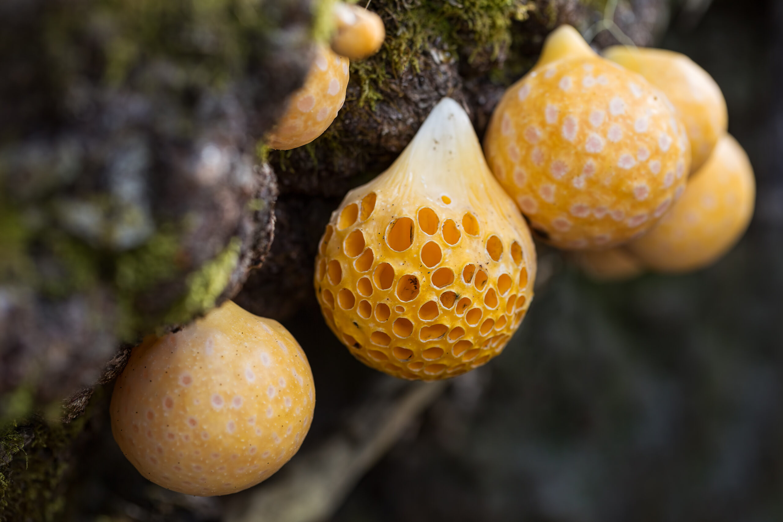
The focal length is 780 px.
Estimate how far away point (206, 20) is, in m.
0.072
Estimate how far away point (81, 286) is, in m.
0.072
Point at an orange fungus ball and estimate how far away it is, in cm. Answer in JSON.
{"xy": [586, 148], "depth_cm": 10.3}
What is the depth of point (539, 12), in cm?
12.7
